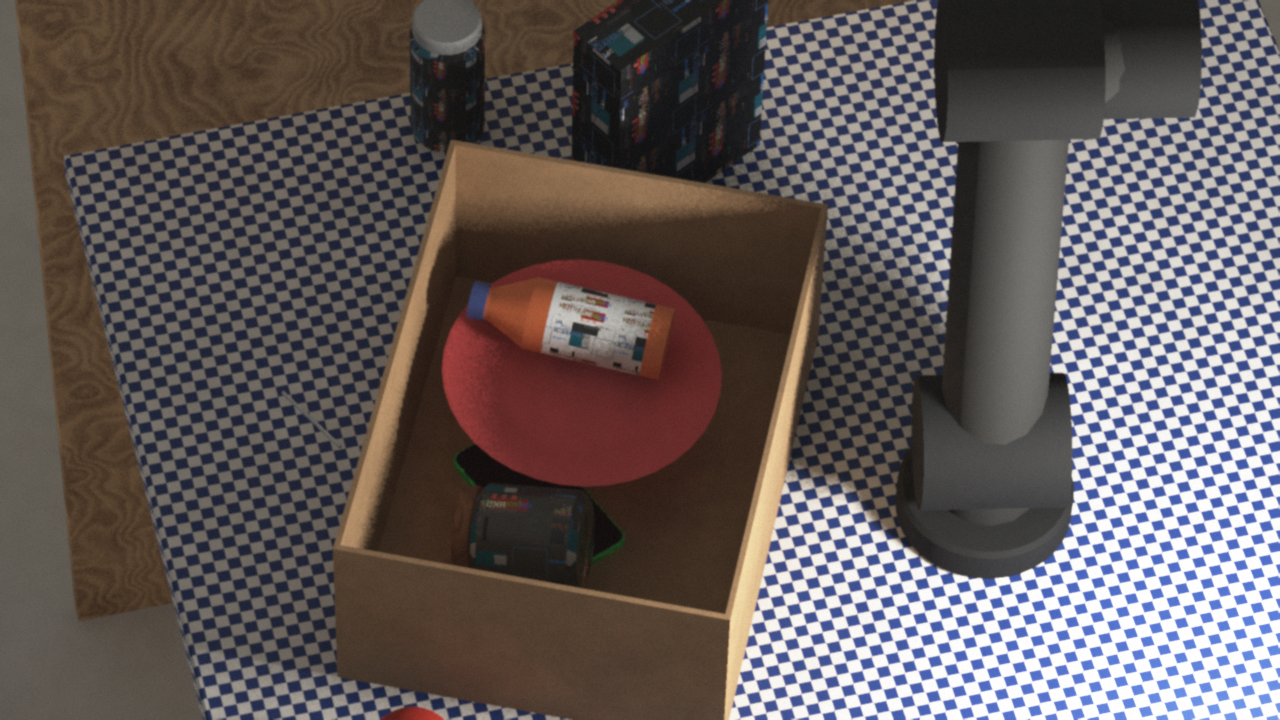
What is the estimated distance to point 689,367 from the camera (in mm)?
4534

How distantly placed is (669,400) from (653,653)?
263 mm

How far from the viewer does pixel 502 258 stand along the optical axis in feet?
15.253

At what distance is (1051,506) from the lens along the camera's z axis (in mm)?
4474

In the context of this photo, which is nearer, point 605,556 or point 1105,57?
point 1105,57

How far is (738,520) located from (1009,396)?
0.266 meters

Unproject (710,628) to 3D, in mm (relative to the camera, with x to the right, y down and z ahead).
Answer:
(52, 198, 4295)

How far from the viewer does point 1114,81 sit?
13.935 feet

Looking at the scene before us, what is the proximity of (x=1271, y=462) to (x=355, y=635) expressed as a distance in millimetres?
749

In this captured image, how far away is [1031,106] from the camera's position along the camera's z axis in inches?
164.93

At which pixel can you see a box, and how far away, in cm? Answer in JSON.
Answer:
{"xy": [669, 86], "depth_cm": 460.1}

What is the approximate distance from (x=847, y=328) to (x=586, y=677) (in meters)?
0.437

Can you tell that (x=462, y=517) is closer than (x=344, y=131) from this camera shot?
Yes

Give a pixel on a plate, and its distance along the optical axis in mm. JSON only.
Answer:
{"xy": [582, 400], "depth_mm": 4520}

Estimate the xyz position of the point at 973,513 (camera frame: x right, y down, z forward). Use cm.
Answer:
(25.7, 11.8, 449.5)

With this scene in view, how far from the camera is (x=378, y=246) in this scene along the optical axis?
185.06 inches

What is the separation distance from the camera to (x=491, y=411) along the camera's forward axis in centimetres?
450.2

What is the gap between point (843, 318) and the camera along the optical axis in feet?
15.310
